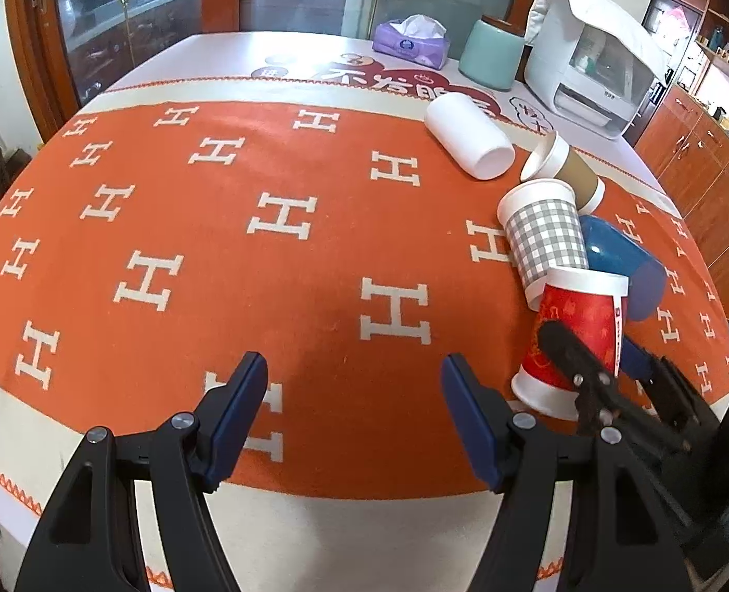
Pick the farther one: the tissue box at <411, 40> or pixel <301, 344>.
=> tissue box at <411, 40>
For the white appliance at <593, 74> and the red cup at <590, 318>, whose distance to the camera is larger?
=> white appliance
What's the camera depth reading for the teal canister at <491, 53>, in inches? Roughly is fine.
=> 17
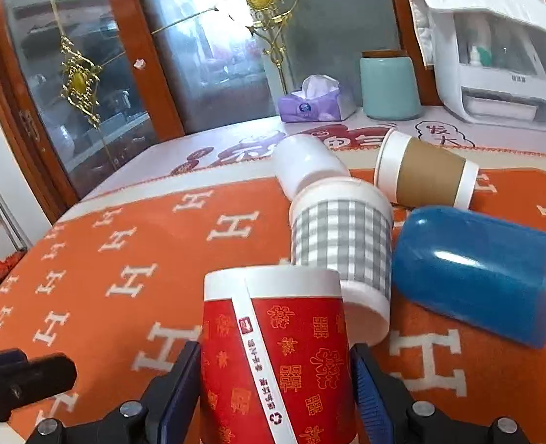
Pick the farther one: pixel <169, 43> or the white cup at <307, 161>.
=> pixel <169, 43>
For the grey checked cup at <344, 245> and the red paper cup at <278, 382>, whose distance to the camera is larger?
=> grey checked cup
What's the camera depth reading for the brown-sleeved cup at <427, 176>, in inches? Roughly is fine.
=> 9
